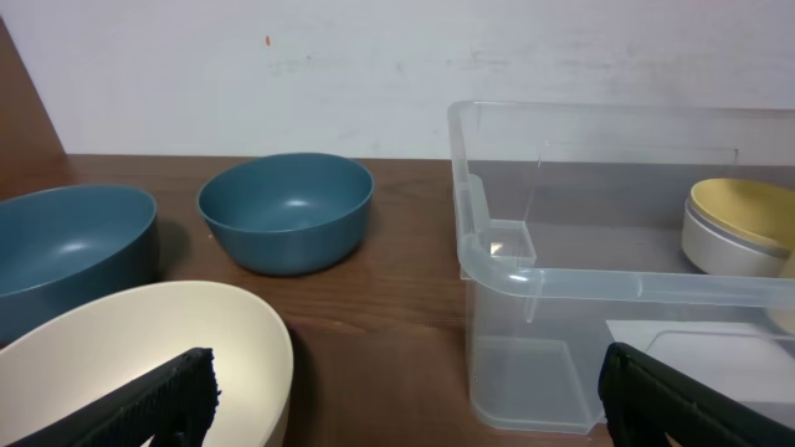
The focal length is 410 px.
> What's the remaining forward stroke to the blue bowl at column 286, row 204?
0.364 m
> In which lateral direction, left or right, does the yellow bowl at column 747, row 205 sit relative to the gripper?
right
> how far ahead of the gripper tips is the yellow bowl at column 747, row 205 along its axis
0.256 m
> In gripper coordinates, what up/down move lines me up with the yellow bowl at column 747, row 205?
down 0.069 m
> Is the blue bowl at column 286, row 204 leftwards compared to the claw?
yes
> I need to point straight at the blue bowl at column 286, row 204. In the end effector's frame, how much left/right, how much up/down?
left 0.133 m, down 0.116 m
